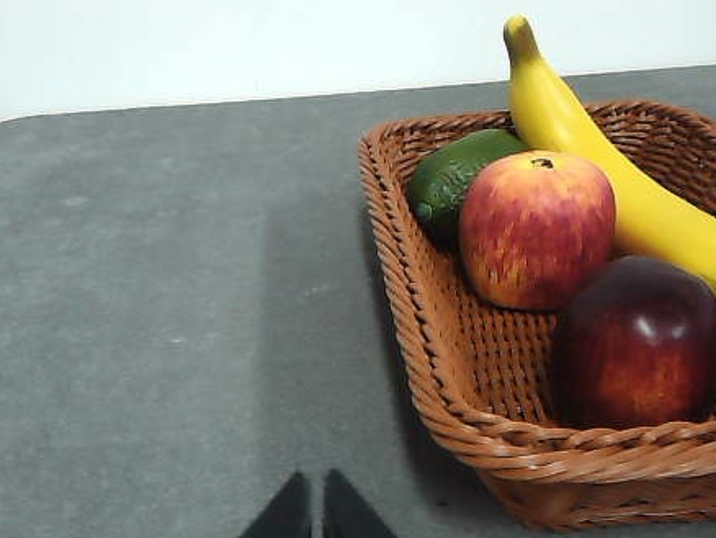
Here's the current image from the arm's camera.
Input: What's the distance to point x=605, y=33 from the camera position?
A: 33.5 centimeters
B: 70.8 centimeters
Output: B
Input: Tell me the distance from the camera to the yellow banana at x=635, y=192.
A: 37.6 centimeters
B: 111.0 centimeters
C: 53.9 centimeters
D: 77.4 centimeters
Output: A
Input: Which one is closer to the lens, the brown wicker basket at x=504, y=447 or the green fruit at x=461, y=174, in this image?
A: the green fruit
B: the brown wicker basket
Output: B
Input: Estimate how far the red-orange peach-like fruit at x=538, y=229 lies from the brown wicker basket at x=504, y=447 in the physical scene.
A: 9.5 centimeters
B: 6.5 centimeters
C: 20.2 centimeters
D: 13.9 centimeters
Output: D
